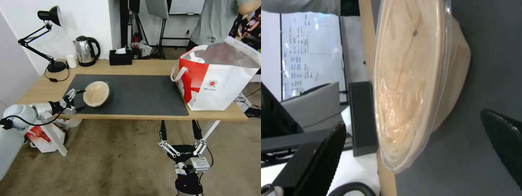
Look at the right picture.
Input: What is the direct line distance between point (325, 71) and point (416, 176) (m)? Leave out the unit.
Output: 2.788
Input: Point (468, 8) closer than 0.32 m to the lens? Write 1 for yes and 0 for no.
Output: 1
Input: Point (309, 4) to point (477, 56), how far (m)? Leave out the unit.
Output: 1.289
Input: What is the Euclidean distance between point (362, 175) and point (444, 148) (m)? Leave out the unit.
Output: 0.526
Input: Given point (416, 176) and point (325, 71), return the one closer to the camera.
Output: point (416, 176)
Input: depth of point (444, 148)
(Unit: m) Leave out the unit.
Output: 0.206
